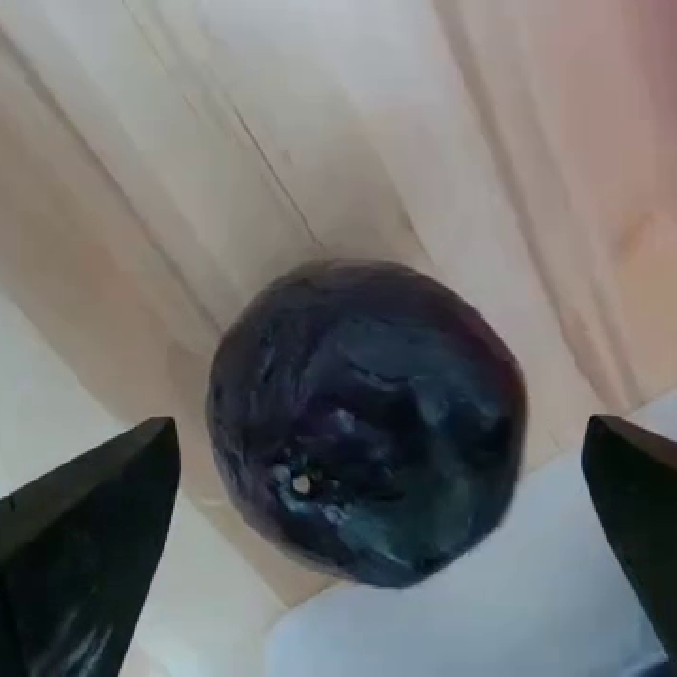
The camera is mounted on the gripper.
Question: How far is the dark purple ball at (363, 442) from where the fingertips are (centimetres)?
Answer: 0.6 cm

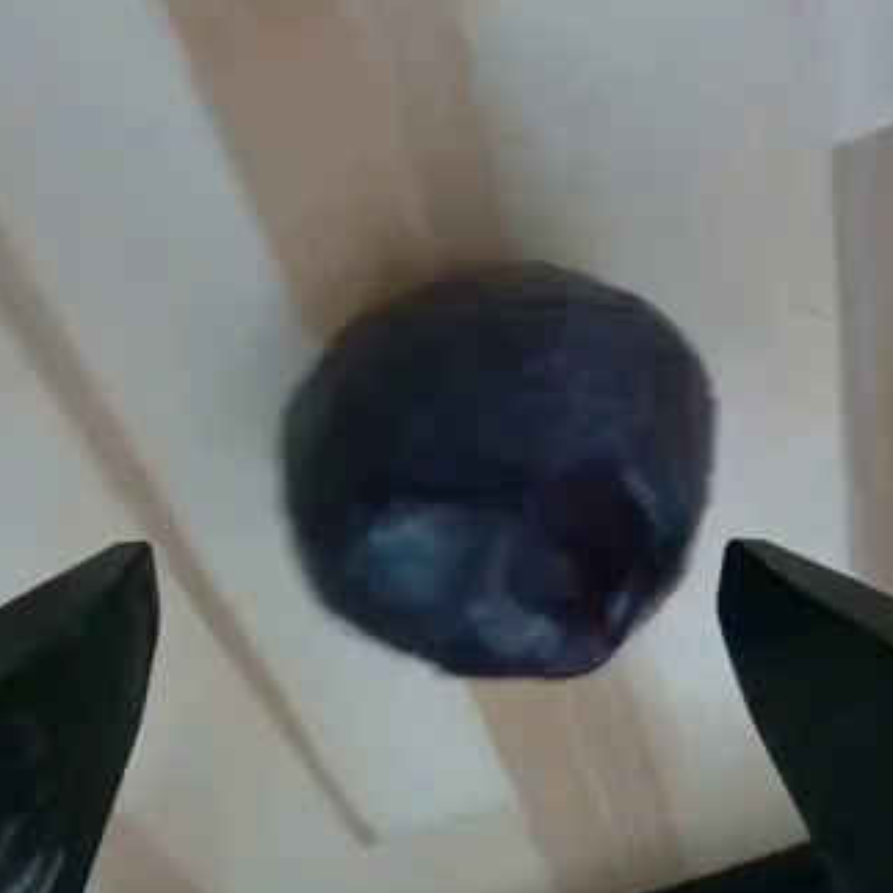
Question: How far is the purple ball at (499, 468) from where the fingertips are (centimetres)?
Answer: 1.6 cm

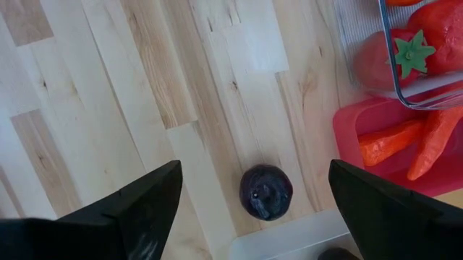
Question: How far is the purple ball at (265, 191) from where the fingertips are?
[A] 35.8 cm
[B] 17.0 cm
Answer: [B]

